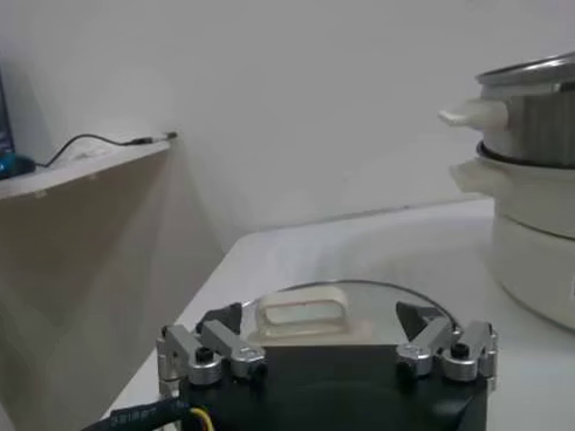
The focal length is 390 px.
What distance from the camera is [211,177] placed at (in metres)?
0.753

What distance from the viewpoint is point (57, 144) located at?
0.789m

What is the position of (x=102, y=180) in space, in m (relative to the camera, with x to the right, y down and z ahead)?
(-0.375, -0.070, 0.792)

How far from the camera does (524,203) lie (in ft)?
1.043

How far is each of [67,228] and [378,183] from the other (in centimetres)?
66.6

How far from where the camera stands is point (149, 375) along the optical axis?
0.390m

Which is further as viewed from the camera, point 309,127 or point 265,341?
point 309,127

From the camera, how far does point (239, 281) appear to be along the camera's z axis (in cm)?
55.5

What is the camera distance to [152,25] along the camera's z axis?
0.687 m

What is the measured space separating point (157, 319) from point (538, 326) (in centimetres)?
76.3

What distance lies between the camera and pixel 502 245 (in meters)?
0.368

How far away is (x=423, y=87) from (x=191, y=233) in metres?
0.518

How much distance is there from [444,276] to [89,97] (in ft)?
2.317

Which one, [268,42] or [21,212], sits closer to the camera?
[268,42]

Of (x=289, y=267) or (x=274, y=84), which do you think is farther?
(x=274, y=84)

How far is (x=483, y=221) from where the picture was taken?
574mm

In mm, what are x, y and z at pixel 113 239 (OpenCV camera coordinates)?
(-372, 52, 831)

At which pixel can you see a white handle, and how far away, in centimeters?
[305,314], 34.5 centimeters
